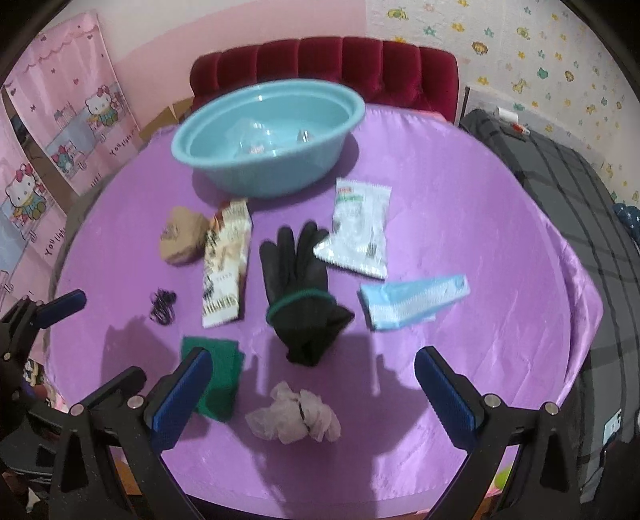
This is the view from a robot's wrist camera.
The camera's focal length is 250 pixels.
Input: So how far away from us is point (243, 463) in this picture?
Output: 16.7 cm.
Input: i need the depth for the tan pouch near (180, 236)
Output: 24.6 cm.
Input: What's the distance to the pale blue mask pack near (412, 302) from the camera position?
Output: 19.1 cm.
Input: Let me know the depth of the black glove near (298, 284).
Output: 20.9 cm.
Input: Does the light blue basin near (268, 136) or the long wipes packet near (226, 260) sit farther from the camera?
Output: The light blue basin.
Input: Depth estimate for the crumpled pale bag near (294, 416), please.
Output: 15.6 cm.
